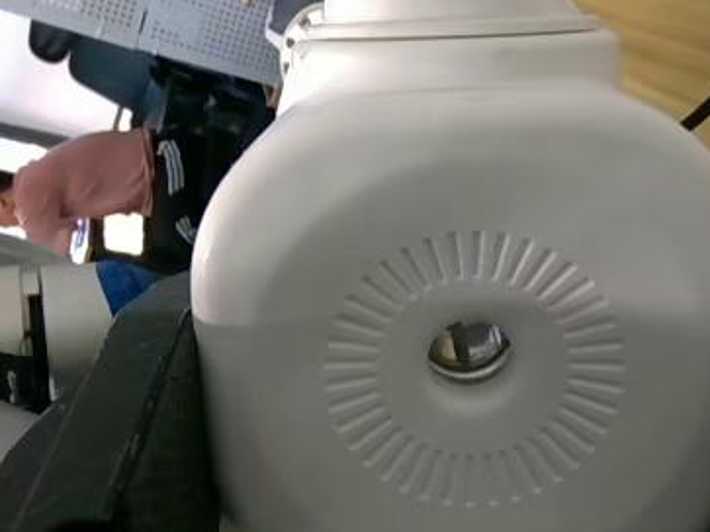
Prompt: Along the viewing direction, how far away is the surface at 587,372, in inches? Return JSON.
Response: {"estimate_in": 3.0}

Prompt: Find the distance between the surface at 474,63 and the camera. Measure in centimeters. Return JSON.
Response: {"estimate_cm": 7.2}

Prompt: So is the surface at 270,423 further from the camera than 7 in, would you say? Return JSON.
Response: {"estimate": false}

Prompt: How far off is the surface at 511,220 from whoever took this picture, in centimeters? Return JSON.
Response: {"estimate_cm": 7.0}

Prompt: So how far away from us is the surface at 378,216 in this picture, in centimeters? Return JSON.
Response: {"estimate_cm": 7.1}

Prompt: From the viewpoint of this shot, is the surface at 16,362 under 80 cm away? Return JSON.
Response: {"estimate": true}

